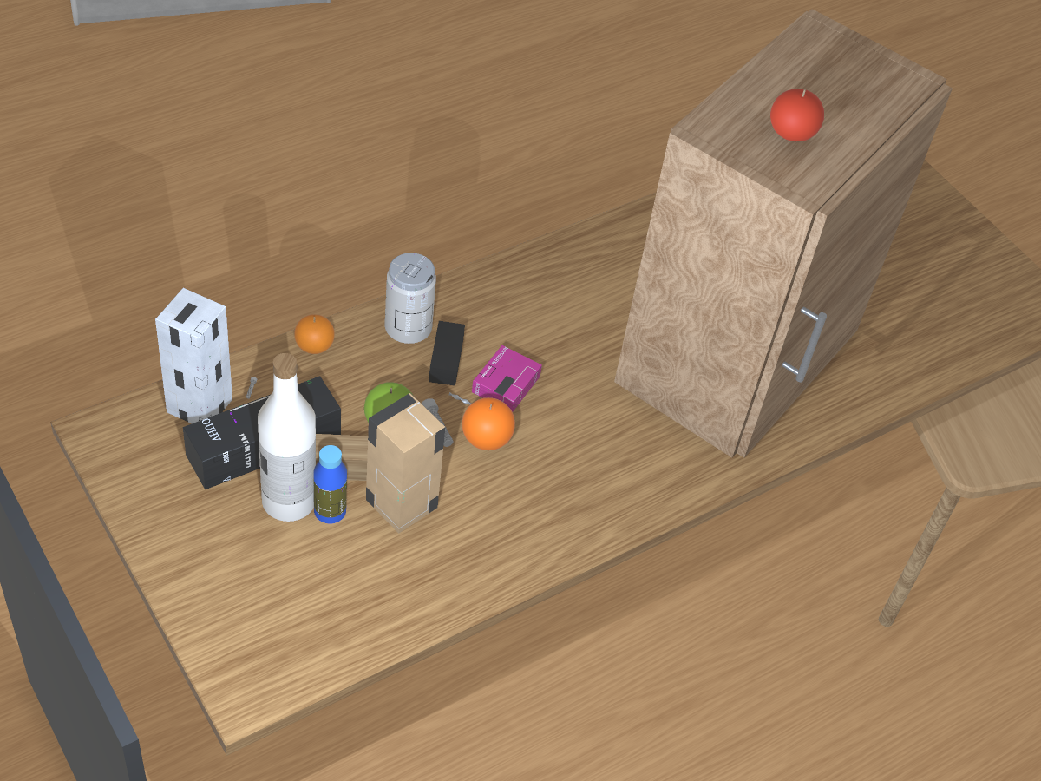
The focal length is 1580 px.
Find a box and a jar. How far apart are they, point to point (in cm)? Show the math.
Box: pixel (194, 357), depth ≈ 217.5 cm
Jar: pixel (409, 298), depth ≈ 235.3 cm
Offset in the image plane ≈ 29.8 cm
Depth offset = 235.3 - 217.5 = 17.8 cm
Straight-line distance = √(offset in the image plane² + depth offset²) = √(29.8² + 17.8²) = 34.7 cm
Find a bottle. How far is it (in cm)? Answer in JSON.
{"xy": [330, 486], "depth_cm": 214.7}
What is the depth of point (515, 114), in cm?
381.5
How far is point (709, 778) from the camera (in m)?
2.756
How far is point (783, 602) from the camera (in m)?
3.002
